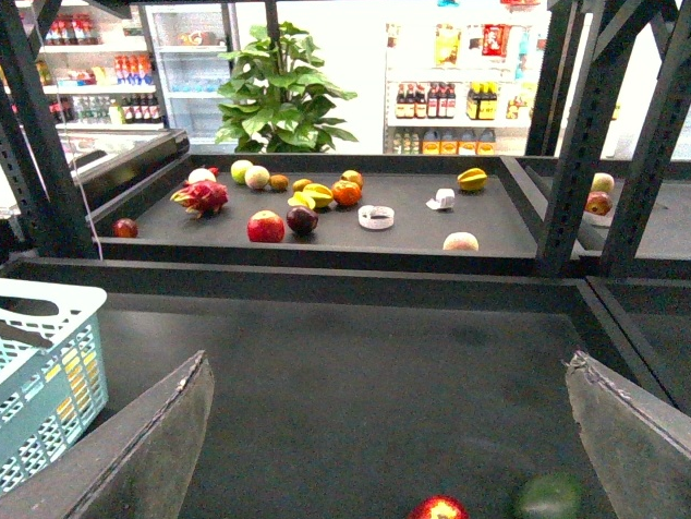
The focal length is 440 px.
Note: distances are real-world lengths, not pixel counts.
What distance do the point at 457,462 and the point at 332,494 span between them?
0.168 m

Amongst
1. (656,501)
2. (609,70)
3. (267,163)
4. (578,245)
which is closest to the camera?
(656,501)

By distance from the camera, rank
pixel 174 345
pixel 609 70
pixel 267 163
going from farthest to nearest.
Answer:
pixel 267 163 → pixel 174 345 → pixel 609 70

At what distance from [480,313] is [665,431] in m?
0.781

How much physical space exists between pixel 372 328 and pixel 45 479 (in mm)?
745

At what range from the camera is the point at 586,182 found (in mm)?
741

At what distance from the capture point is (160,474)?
75mm

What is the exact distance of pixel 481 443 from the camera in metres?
0.589

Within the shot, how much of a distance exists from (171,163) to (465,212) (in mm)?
985

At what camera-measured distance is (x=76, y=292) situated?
0.579m

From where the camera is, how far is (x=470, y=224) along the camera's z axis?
1.151 meters

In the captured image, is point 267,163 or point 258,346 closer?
point 258,346

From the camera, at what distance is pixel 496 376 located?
0.692 metres

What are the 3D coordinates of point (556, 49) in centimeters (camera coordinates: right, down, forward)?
(74.0, -73.7, 151.8)

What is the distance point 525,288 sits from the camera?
2.660 feet

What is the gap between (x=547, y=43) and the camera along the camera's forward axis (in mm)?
1520

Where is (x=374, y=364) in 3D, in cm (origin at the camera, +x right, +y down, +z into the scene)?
(4.8, 17.6, 72.4)

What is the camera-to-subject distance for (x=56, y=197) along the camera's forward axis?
3.035ft

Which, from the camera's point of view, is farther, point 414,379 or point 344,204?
point 344,204

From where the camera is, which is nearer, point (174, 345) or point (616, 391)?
point (616, 391)

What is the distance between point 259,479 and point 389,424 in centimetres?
19.3

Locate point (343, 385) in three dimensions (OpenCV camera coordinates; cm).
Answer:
(-0.3, 20.0, 68.6)

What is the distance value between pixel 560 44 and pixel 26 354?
173.9 cm
